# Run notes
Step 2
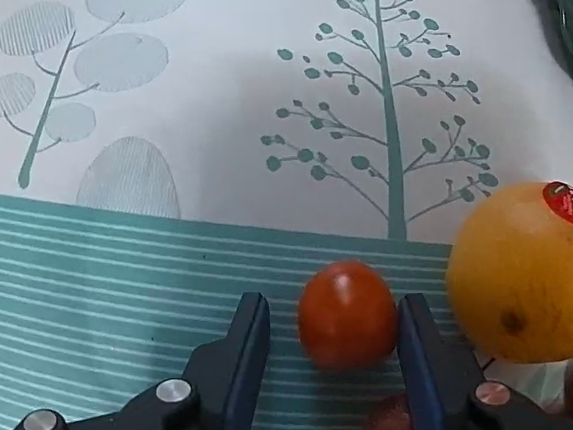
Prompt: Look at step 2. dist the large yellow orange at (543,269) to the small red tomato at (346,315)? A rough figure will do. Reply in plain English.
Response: In the real scene, the large yellow orange at (543,269) and the small red tomato at (346,315) are separated by 2 inches, point to point.

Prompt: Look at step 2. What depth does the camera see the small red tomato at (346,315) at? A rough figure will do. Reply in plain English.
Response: The depth of the small red tomato at (346,315) is 4 inches.

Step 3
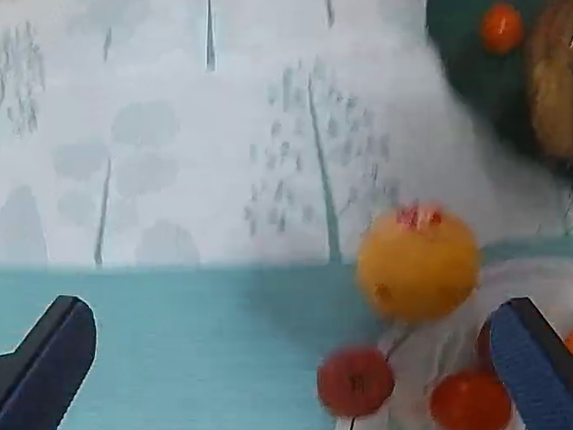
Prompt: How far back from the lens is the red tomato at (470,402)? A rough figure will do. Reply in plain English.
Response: The camera is separated from the red tomato at (470,402) by 7 inches.

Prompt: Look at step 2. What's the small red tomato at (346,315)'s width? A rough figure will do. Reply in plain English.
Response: The span of the small red tomato at (346,315) from edge to edge is 1 inch.

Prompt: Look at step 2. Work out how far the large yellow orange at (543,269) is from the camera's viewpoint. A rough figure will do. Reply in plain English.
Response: The large yellow orange at (543,269) appears at a camera distance of 4 inches.

